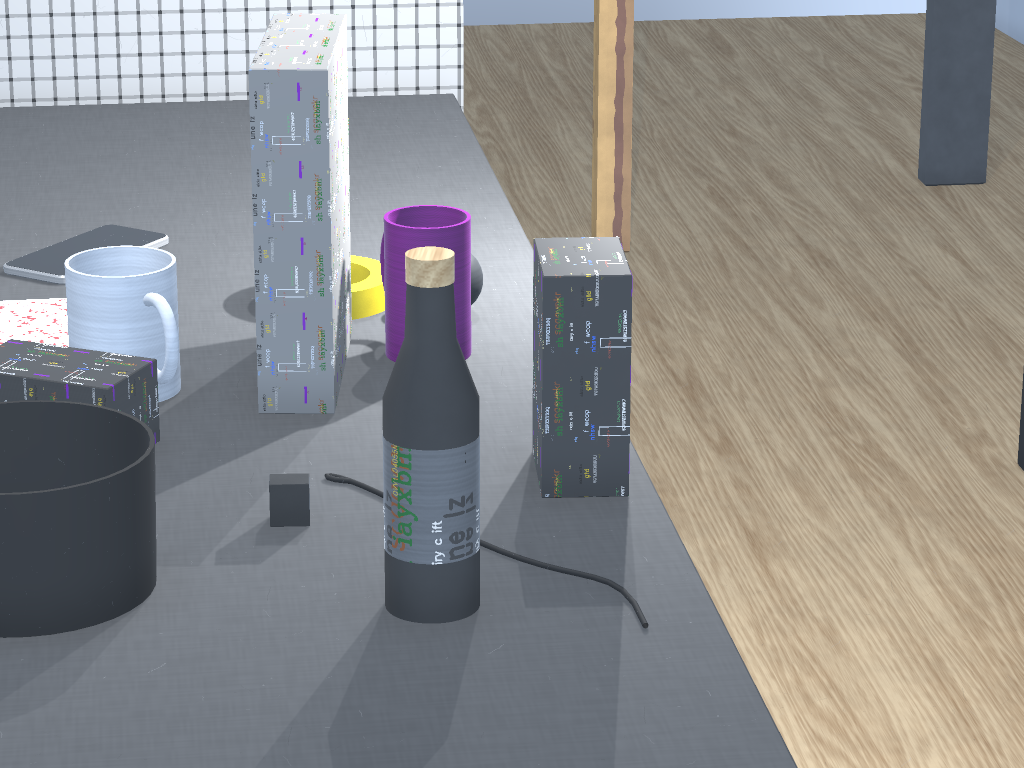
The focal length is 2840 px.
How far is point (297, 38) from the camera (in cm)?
213.7
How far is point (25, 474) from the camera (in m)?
1.880
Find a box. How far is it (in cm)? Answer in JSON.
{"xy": [581, 366], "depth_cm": 193.7}
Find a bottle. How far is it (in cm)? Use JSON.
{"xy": [431, 456], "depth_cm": 173.0}
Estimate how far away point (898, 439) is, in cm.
403.0
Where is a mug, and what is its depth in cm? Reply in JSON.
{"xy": [126, 307], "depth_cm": 211.2}
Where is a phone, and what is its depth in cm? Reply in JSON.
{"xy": [56, 254], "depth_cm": 249.1}
